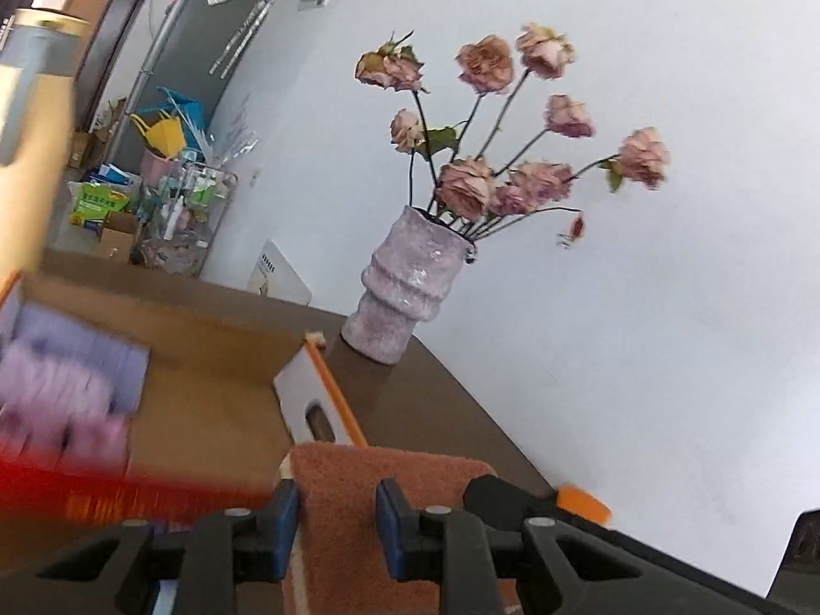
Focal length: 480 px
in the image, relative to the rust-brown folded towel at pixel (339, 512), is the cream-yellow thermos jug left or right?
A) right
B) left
B)

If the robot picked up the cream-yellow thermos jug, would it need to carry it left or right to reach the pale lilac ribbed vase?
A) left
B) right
B)

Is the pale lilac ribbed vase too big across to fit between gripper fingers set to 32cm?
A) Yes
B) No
B)

